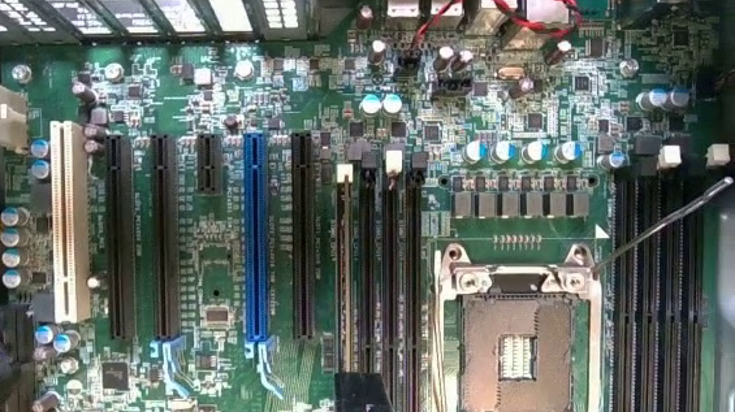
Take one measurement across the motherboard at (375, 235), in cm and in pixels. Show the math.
Actual size ≈ 31.5 cm
Edges: (5, 252), (711, 221)
Apparent size = √((711 - 5)² + (252 - 221)²) = 707 px
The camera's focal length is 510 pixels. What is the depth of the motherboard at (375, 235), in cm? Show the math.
Distance from the camera = focal length · actual size / apparent size = 510 · 31.5 / 707 = 22.7 cm
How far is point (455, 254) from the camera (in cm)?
23.1
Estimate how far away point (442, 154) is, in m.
0.228
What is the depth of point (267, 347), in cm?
22.1
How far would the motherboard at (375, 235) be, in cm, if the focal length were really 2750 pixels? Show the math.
Distance from the camera = focal length · actual size / apparent size = 2750 · 31.5 / 707 = 122.5 cm
